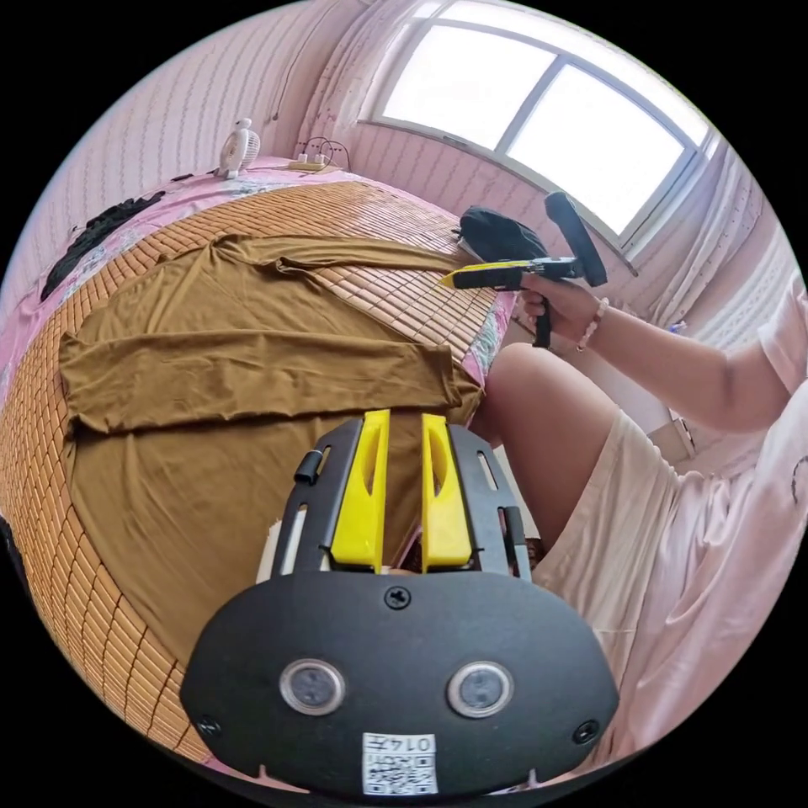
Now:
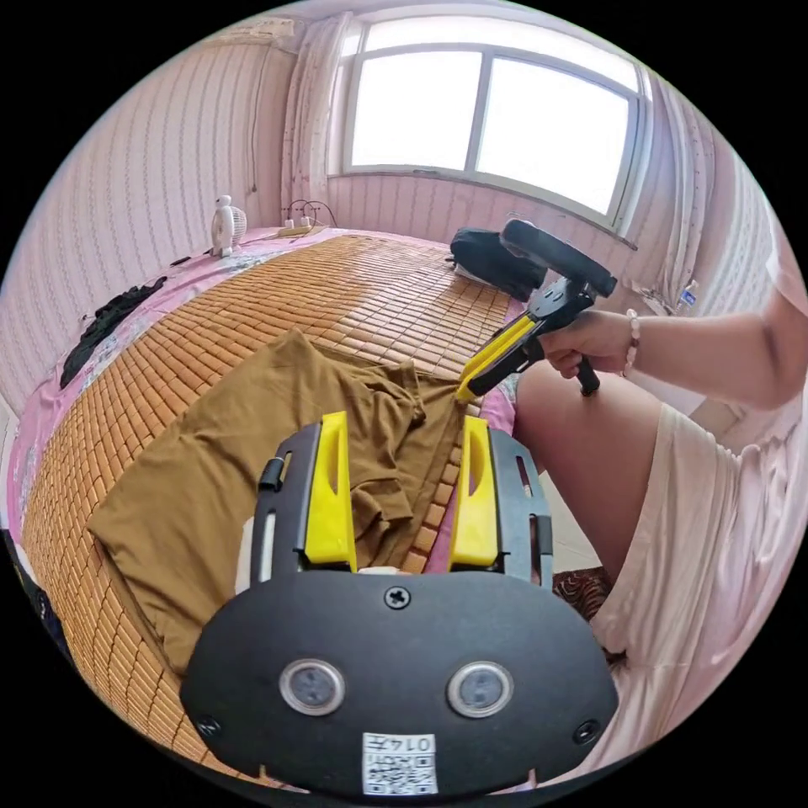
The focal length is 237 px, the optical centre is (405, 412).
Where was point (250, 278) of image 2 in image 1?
[253, 204]
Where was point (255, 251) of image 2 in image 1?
[261, 178]
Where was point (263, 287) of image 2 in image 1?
[265, 215]
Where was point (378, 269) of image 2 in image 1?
[384, 223]
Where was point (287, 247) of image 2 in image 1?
[295, 181]
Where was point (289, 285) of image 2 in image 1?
[292, 218]
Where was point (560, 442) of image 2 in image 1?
[519, 419]
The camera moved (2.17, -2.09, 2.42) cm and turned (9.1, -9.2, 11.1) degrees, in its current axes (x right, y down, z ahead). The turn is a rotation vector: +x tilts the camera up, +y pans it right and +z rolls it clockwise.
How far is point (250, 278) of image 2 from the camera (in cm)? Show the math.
In image 1: (253, 204)
Lens distortion: too large to triangulate
Depth by eye: about 64.8 cm
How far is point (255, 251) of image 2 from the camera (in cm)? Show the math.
In image 1: (261, 178)
Lens distortion: too large to triangulate
Depth by eye: about 90.4 cm
